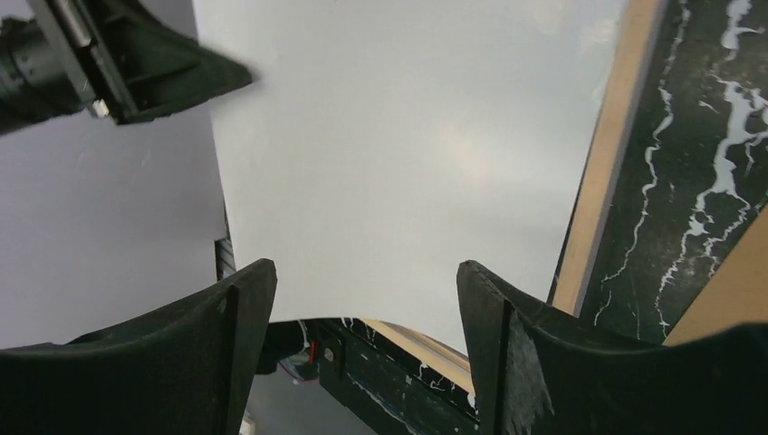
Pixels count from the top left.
- teleop check: sideways distance from claw to the sheet @ (404, 138)? Answer in cm.
- In the left-right direction, the sheet @ (404, 138) is displaced from the claw by 2.7 centimetres to the right.
- How far to go forward till I'm level with the sheet @ (404, 138)? Answer in cm.
- The remaining forward travel before the fingers are even with the sheet @ (404, 138) is 18.4 centimetres.
